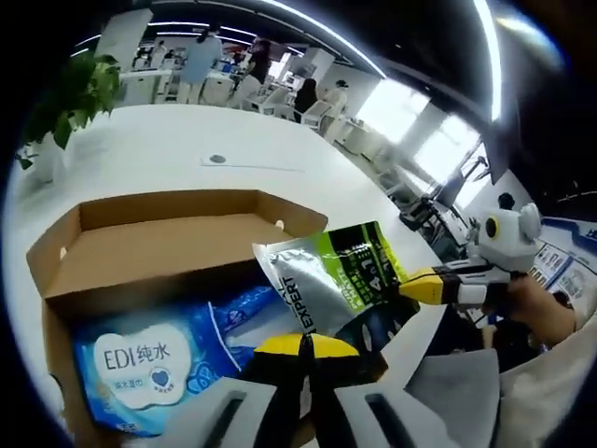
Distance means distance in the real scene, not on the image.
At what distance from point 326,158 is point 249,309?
0.733 meters

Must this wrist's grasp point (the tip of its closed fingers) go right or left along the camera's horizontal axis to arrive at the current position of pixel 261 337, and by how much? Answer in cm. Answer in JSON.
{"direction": "left", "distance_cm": 3.9}

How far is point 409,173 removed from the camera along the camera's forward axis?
2.090 m

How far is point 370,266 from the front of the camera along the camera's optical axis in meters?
0.189

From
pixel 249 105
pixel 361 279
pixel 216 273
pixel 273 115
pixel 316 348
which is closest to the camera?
pixel 316 348

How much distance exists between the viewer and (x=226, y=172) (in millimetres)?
388

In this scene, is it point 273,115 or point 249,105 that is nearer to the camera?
point 249,105

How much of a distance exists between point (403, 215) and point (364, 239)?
0.621m

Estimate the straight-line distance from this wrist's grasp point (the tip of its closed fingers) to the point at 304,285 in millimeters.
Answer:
26

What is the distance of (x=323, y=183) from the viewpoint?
56.9 centimetres

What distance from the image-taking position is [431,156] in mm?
3393

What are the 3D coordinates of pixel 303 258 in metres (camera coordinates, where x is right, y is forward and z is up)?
(-0.003, 0.152, -0.011)

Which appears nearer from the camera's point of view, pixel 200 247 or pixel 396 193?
pixel 200 247

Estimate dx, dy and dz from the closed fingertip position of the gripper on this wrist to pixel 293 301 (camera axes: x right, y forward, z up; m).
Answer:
(-0.007, 0.006, 0.010)

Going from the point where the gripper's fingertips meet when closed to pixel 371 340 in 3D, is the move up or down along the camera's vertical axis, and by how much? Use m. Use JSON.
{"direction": "down", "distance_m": 0.042}

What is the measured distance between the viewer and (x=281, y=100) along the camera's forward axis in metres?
2.100

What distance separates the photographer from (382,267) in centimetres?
19.7

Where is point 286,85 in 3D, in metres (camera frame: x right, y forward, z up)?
(-0.367, 2.600, 2.763)

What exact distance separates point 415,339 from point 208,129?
0.802 metres

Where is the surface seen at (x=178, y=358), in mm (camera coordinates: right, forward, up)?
(-110, 118, -98)

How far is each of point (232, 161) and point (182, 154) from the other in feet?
0.431

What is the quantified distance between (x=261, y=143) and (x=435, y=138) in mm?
4445

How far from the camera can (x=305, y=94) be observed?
2.216 metres

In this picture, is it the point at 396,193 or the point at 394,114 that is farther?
the point at 394,114

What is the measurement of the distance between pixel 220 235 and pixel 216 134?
0.470 metres

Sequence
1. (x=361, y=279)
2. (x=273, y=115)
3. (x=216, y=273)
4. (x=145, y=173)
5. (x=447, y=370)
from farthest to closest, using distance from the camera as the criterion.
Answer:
(x=273, y=115) > (x=145, y=173) > (x=447, y=370) > (x=361, y=279) > (x=216, y=273)

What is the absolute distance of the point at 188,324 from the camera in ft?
0.461
